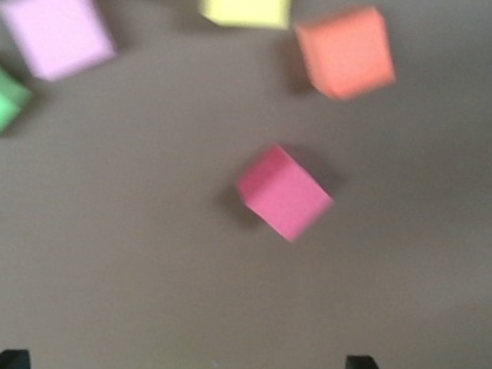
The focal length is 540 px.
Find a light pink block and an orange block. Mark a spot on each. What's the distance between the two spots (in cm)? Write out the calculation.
Light pink block: at (54, 22), depth ≈ 42.5 cm
Orange block: at (345, 47), depth ≈ 46.6 cm
Difference across the image ≈ 24.2 cm
Depth difference = 46.6 - 42.5 = 4.1 cm
Total distance = √(difference across the image² + depth difference²) = √(24.2² + 4.1²) = 24.5 cm
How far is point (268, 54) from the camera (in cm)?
52.0
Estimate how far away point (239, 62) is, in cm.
51.8
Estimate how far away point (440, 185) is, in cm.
60.0
